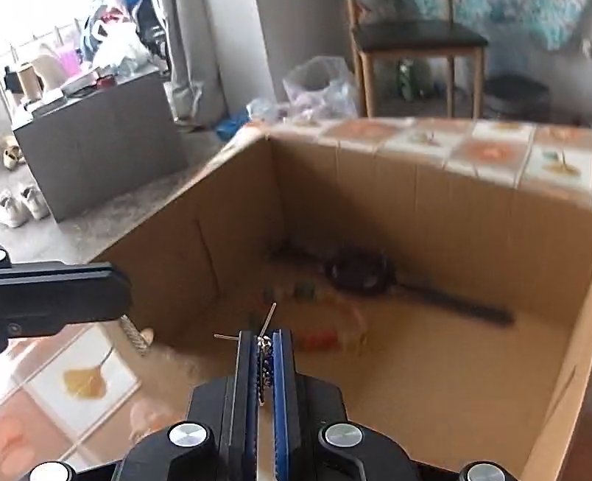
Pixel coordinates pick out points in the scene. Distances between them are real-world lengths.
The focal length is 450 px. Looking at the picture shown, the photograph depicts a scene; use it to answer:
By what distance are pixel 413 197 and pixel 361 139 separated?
11.89 inches

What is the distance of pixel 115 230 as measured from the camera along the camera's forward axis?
4.606 feet

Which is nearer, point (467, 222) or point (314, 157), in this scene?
point (467, 222)

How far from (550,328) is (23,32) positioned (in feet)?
9.023

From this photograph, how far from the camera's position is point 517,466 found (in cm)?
24.0

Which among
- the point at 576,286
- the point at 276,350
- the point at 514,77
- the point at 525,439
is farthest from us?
the point at 514,77

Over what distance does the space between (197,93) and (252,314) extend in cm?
162.4

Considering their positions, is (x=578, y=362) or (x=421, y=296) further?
(x=421, y=296)

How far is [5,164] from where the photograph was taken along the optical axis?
203.8 cm

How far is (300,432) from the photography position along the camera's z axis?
0.085m

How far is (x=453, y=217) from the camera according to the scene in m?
0.332

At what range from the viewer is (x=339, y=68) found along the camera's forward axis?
172.8cm

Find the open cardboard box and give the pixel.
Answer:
(584,342)

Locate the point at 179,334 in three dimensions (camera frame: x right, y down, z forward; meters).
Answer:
(-0.099, 0.081, 0.374)

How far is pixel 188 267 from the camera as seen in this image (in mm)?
363

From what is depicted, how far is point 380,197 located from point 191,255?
6.35 inches

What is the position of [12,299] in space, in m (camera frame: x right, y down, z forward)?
(-0.087, 0.018, 0.119)

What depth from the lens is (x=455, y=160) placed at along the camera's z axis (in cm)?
54.6
